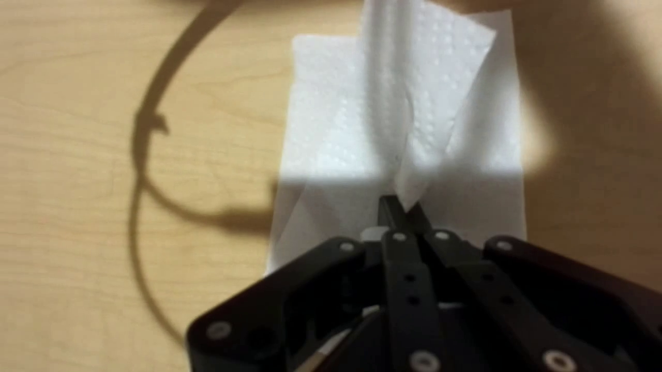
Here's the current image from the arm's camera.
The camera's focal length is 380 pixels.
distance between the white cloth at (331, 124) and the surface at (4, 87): 193mm
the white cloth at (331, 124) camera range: 183mm
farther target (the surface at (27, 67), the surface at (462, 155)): the surface at (27, 67)
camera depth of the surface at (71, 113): 210mm
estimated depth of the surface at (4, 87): 218mm
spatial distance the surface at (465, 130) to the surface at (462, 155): 11mm
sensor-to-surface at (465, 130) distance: 174mm
